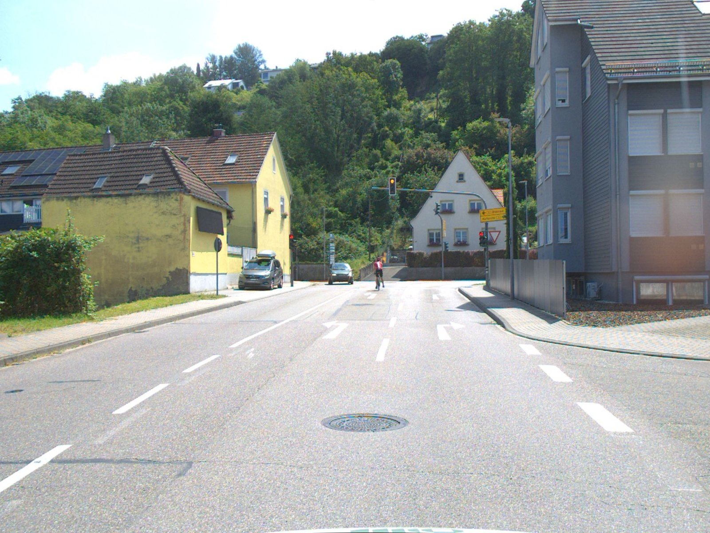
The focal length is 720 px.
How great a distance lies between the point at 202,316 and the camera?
72.8ft

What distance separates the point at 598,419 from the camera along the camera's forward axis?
7.47 m

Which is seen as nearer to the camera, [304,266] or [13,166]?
[13,166]

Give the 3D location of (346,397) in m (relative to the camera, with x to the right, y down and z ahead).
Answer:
(-0.10, 1.43, 8.25)

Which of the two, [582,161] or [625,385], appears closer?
[625,385]

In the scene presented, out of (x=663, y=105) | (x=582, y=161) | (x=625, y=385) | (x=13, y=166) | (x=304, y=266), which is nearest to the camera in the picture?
(x=625, y=385)

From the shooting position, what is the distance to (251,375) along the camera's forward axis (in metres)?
10.0

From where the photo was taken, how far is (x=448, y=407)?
25.3 ft

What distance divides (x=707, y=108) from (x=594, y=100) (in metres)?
3.91

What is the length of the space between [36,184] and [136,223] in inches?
721

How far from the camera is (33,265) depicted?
18.1m

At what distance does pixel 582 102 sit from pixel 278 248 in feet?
83.7

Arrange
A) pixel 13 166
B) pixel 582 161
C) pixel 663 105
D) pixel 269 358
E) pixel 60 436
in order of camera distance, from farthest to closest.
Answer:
pixel 13 166
pixel 582 161
pixel 663 105
pixel 269 358
pixel 60 436

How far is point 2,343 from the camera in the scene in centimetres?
1396

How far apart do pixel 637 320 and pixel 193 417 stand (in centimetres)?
1359

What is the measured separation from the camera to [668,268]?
24096mm

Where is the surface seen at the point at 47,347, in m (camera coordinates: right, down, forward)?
(-5.69, 1.42, 13.38)

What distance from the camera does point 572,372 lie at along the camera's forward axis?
400 inches

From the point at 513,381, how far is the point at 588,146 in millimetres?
20324

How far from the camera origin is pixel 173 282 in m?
34.0

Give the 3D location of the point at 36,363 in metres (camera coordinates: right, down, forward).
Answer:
(-5.32, 1.54, 12.10)

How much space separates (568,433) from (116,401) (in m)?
4.95

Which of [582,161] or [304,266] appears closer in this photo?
[582,161]
